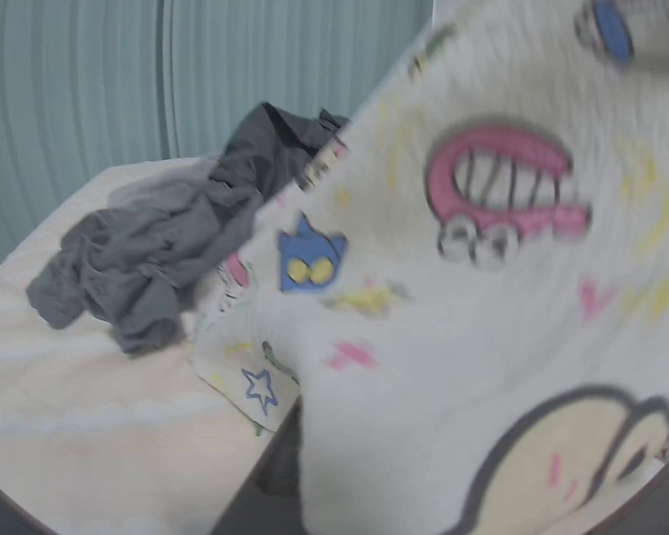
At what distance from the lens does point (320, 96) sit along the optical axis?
1.328m

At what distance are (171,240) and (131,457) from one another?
0.164 meters

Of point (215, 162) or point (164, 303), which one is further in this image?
point (215, 162)

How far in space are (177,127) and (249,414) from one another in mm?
1386

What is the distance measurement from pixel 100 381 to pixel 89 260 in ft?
0.328

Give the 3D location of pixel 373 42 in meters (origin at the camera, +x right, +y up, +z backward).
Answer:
(0.264, 1.416, -1.290)

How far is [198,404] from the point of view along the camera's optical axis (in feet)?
0.456

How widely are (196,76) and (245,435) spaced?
1.445 metres

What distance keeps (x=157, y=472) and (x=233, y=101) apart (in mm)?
1456

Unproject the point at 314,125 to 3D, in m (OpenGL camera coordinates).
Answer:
(-0.028, 0.212, -0.354)

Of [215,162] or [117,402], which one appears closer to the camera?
[117,402]

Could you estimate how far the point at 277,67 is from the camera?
44.24 inches

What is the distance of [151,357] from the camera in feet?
0.526

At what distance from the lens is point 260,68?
42.73 inches

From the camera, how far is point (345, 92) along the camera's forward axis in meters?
1.386

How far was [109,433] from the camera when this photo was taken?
10.7 centimetres

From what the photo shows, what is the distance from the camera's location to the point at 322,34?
1.130 metres

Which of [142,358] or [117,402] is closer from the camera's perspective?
[117,402]

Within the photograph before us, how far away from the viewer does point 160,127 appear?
3.226 ft

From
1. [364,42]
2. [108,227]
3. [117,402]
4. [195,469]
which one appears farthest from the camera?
[364,42]

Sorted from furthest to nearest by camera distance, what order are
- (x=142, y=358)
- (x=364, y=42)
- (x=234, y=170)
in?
1. (x=364, y=42)
2. (x=234, y=170)
3. (x=142, y=358)

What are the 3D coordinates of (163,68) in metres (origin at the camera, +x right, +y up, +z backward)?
(-0.784, 0.921, -0.852)

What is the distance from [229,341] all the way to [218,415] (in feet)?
0.157
